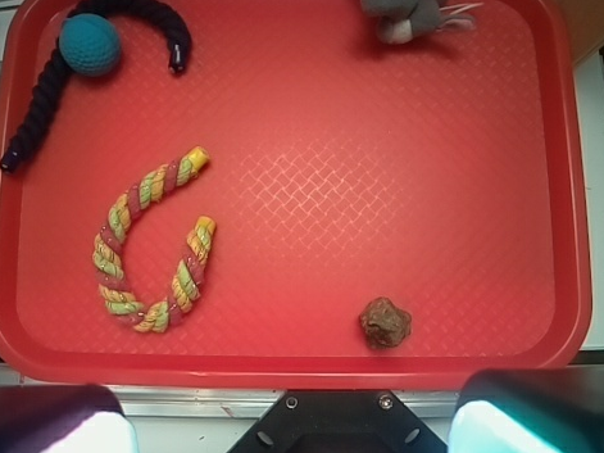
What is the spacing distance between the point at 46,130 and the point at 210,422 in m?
0.245

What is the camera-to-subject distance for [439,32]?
325mm

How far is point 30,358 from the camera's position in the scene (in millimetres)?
266

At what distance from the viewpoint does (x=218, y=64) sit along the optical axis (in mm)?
316

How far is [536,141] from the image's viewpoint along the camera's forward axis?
1.027 ft

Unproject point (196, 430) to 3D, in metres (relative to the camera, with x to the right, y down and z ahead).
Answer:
(-0.073, 0.143, 0.282)

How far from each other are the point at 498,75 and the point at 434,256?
0.478 feet

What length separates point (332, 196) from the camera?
0.301m

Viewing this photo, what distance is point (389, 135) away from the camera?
0.310 metres

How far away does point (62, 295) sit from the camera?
0.286 metres

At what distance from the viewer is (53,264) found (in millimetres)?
289

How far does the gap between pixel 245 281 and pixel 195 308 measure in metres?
0.039

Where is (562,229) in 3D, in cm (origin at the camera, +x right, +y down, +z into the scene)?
(18.3, 0.1, 29.7)

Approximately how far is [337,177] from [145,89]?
0.513ft

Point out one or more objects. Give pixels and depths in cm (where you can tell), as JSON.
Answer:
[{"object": "tray", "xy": [275, 368], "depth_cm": 26.9}, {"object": "navy rope", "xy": [44, 91]}]
